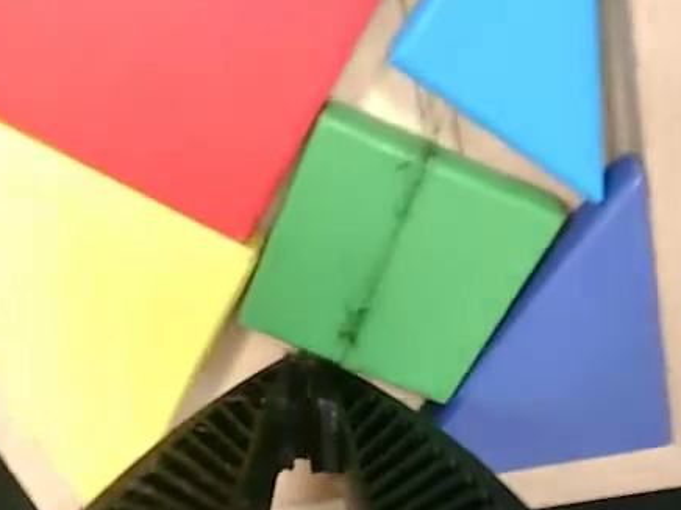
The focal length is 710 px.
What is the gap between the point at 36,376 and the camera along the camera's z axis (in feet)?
0.402

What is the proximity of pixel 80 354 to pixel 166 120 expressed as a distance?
45 mm

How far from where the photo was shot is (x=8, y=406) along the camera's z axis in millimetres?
126

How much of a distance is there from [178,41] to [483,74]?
0.041 m

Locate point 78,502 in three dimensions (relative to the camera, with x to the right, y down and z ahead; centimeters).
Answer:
(-5.1, 4.9, 13.8)

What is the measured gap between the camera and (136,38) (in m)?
0.097

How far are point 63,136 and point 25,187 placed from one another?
11 mm

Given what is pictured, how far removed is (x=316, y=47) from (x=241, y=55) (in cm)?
1.0

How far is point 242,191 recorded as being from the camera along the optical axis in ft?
0.347

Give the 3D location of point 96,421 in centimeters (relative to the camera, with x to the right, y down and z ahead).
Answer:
(-4.4, 3.0, 12.6)

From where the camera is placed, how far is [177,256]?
0.363 feet

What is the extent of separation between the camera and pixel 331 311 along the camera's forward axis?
11.6 cm

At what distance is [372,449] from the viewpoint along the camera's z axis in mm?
105

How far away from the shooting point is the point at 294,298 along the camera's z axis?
115 millimetres

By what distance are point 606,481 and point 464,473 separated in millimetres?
46

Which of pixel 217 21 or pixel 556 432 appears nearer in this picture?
pixel 217 21

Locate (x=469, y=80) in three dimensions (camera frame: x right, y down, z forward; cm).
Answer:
(1.8, -2.4, 9.8)

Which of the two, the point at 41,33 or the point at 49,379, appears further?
the point at 49,379

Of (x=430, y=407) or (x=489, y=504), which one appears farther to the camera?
(x=430, y=407)

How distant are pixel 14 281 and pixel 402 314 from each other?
6.2 centimetres

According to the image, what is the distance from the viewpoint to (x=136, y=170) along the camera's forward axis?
0.344 ft
